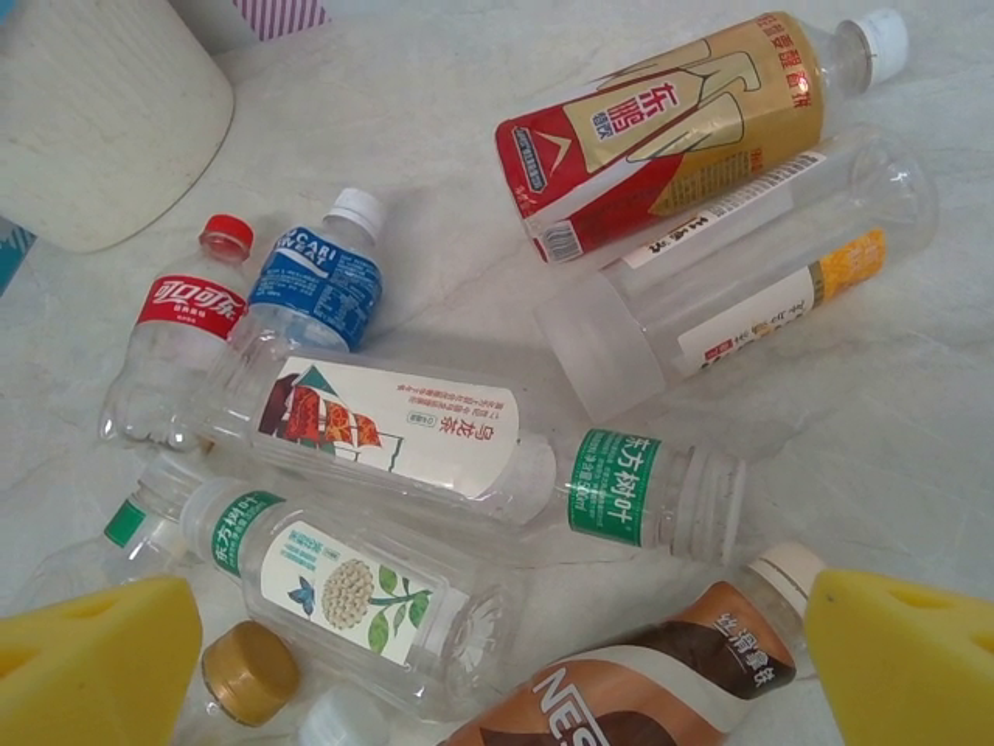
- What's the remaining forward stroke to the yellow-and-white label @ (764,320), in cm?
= 15.4
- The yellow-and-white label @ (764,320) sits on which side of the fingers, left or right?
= right
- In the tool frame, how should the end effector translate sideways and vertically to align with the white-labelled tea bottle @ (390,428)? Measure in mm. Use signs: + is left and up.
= 41, -52
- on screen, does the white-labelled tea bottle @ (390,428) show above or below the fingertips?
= above
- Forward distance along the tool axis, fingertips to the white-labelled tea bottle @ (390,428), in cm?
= 13.7
